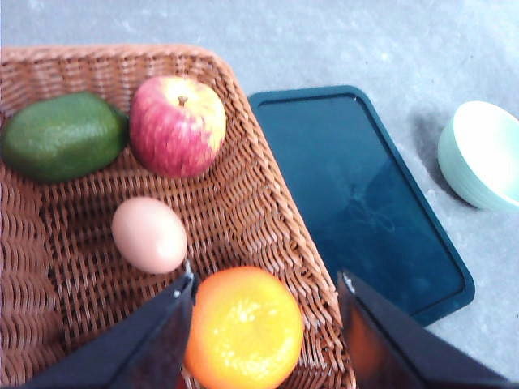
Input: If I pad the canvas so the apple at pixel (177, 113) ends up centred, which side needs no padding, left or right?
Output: right
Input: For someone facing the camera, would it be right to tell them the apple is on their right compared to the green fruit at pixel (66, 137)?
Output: no
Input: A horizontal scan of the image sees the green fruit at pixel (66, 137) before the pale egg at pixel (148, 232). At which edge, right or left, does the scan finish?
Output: right
